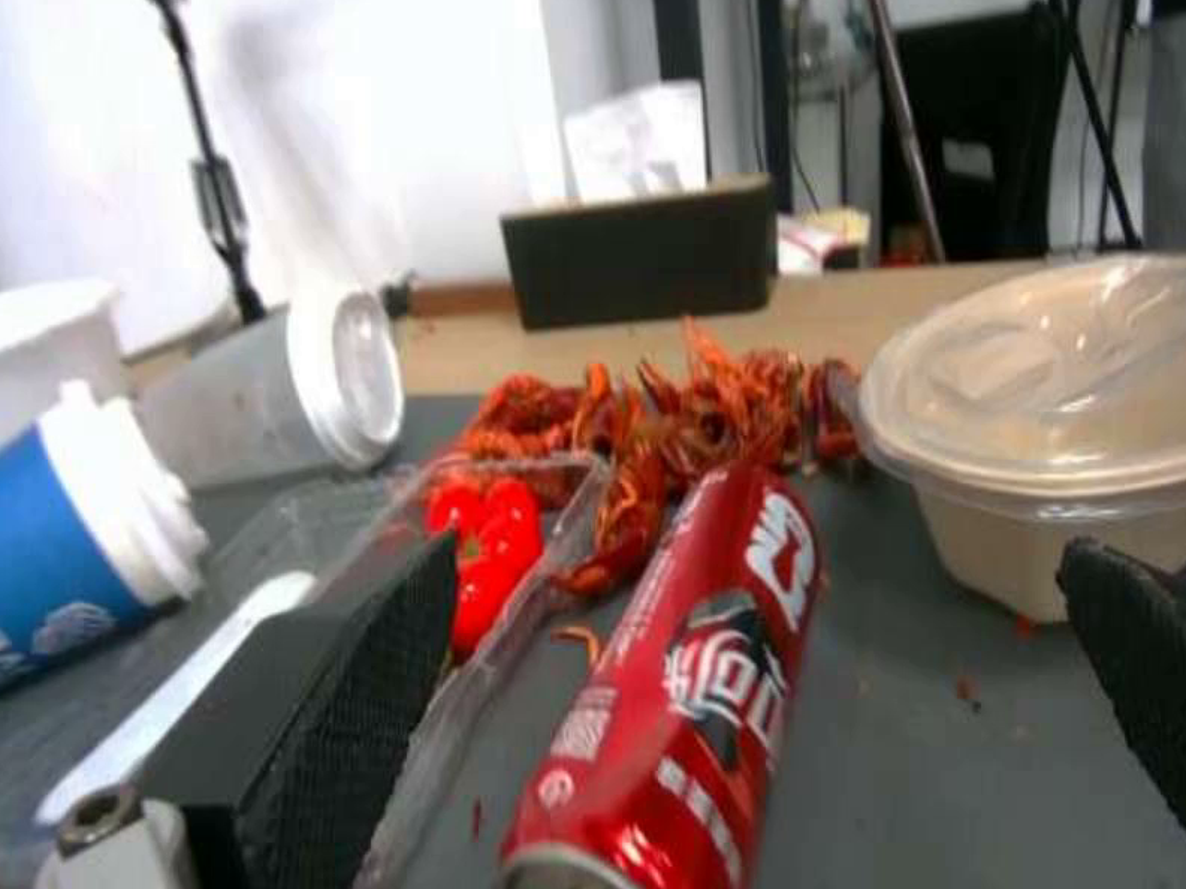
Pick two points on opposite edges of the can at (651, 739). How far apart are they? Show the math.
Real size ≈ 5.5 cm
Opposite edges: (564, 719), (773, 768)
Size in the image = sqrt((773 - 564)^2 + (768 - 719)^2) = 215 px
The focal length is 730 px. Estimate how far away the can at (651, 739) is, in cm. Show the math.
Distance from the camera = focal length * real size / size in the image = 730 * 5.5 / 215 = 18.7 cm
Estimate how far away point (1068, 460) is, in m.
0.213
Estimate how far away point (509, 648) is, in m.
0.281
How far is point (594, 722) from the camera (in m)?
0.181
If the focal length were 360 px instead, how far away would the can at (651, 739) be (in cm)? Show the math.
Distance from the camera = focal length * real size / size in the image = 360 * 5.5 / 215 = 9.2 cm
